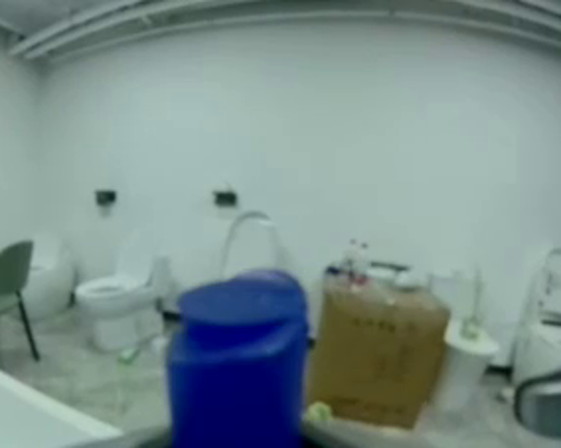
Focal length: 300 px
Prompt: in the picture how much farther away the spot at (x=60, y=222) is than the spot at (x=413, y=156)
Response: About 44 cm

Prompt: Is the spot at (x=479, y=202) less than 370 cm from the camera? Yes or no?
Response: Yes

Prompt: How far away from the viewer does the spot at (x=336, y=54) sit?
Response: About 205 cm

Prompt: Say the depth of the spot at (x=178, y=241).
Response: About 224 cm

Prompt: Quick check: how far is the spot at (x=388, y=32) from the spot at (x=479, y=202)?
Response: About 132 cm

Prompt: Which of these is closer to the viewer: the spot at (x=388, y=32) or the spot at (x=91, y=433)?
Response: The spot at (x=91, y=433)

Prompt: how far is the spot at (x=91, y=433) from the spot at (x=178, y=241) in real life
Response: About 197 cm

